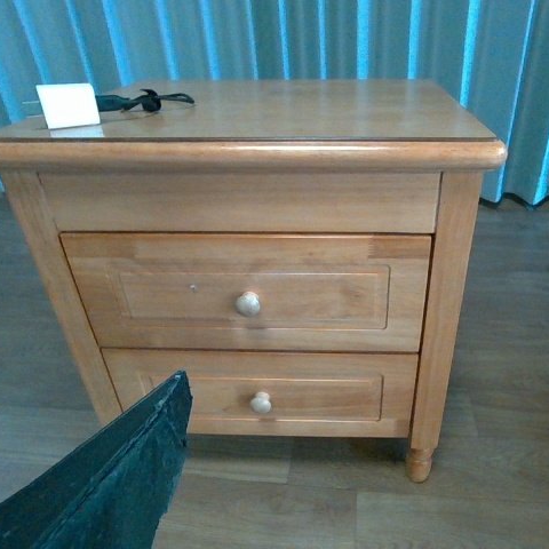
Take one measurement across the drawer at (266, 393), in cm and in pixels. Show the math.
True size ≈ 36.3 cm
Endpoints: (117, 390), (412, 396)
Size in pixels = √((412 - 117)² + (396 - 390)²) = 295 px
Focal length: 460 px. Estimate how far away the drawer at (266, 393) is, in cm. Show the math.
Distance = focal length · true size / size in pixels = 460 · 36.3 / 295 = 56.6 cm
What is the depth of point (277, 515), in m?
0.614
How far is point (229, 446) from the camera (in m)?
0.710
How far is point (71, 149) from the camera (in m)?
0.396
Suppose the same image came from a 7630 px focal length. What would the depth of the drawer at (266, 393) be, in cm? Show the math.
Distance = focal length · true size / size in pixels = 7630 · 36.3 / 295 = 938.9 cm
